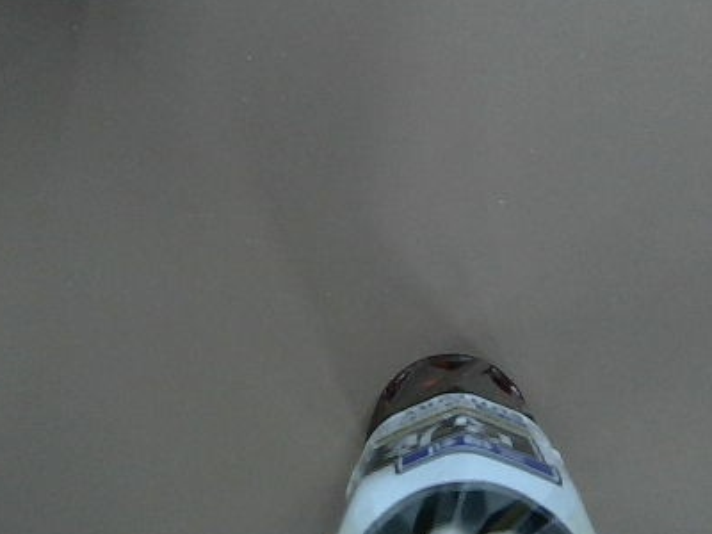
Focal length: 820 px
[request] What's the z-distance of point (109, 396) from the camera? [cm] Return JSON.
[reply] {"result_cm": 36.0}
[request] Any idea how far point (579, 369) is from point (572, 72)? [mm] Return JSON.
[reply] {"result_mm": 126}
